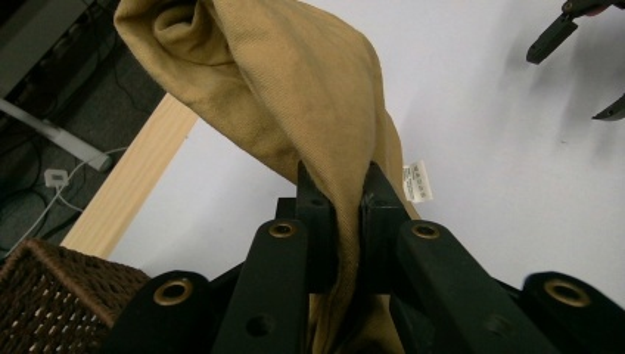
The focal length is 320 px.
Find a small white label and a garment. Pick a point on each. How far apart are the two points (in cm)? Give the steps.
Small white label: at (416, 180), depth ≈ 30.3 cm
Garment: at (295, 103), depth ≈ 8.7 cm
Gap across the image ≈ 10.6 cm
Depth gap = 30.3 - 8.7 = 21.6 cm
Total distance = √(gap across the image² + depth gap²) = √(10.6² + 21.6²) = 24.1 cm
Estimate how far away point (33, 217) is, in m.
1.246
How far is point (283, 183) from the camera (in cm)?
33.8
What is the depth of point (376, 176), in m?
0.102
